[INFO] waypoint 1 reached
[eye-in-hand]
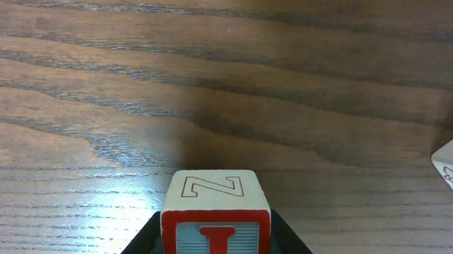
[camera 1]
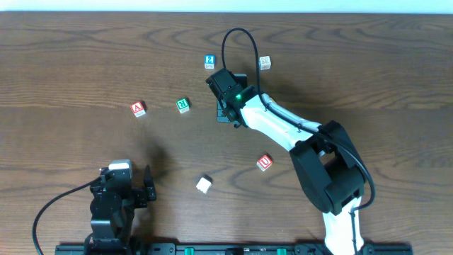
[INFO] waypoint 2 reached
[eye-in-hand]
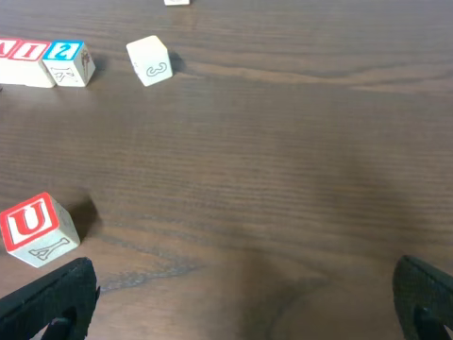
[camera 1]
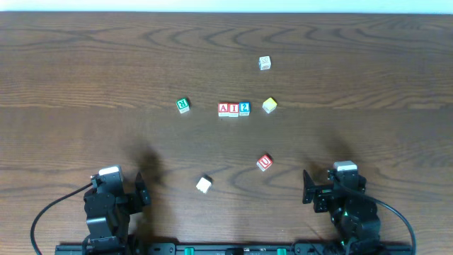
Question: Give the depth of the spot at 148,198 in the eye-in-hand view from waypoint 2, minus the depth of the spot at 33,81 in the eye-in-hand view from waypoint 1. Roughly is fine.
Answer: 12 cm.

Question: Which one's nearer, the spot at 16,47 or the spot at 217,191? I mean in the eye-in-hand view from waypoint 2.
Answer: The spot at 217,191.

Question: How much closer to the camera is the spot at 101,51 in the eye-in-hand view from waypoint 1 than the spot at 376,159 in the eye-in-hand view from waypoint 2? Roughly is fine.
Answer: 13 cm.

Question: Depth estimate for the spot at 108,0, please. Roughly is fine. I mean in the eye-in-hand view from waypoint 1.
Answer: 11 cm.

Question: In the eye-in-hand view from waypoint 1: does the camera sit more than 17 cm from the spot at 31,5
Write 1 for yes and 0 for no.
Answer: 0

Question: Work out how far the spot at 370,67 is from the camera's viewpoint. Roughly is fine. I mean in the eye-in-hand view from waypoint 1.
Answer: 11 cm.

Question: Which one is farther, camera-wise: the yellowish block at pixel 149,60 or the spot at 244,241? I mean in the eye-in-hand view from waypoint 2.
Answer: The yellowish block at pixel 149,60.

